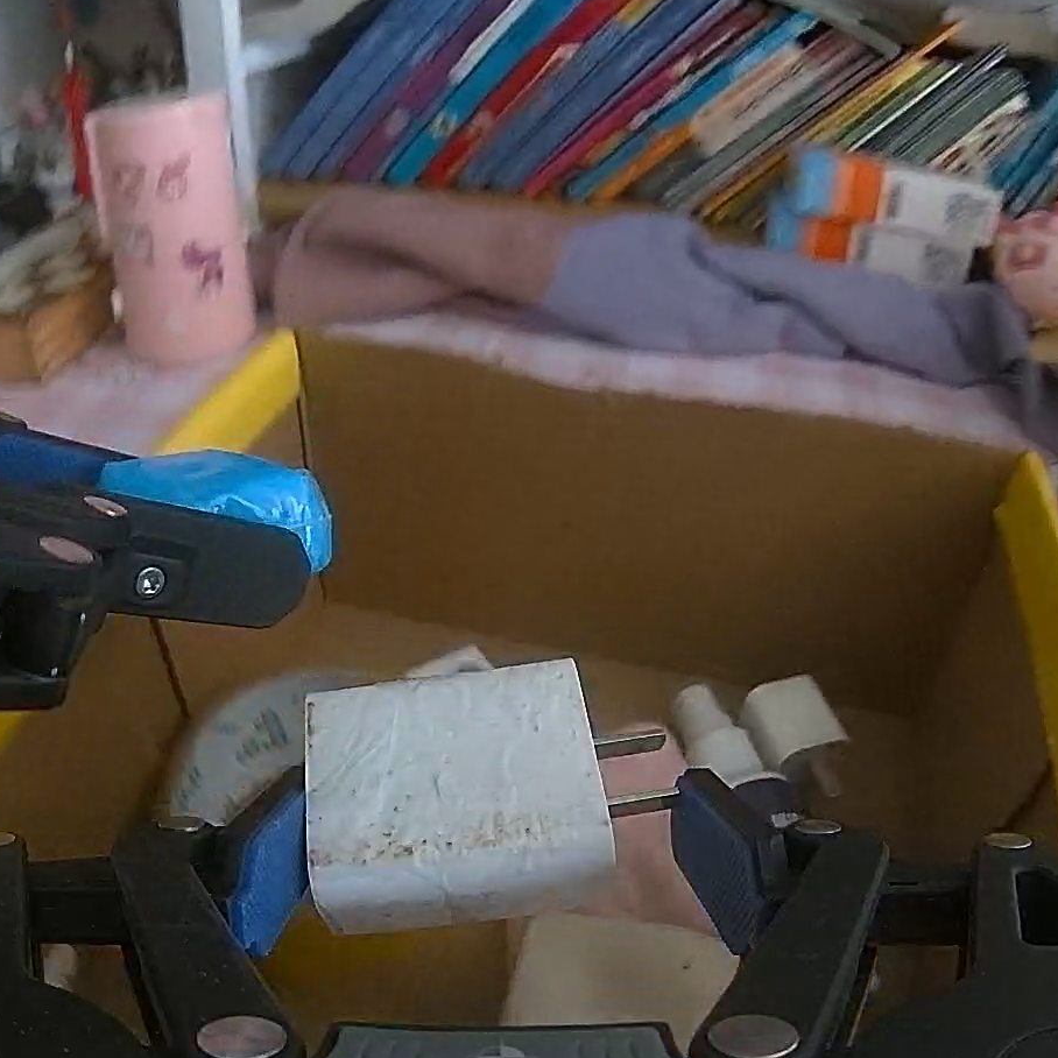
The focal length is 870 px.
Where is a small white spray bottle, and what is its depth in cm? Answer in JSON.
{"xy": [717, 727], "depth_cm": 25.3}
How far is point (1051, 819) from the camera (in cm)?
15.6
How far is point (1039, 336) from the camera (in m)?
0.45
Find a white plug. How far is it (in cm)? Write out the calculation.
Location: (455, 797)
Edge pixels: (305, 817), (602, 780)
Apparent span = √((602 - 305)² + (817 - 780)²) = 299 px
Actual span ≈ 4.2 cm
Depth = focal length × actual span / apparent span = 870 × 4.2 / 299 = 12.2 cm
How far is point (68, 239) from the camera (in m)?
0.56
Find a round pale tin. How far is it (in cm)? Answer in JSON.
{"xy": [240, 753], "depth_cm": 23.6}
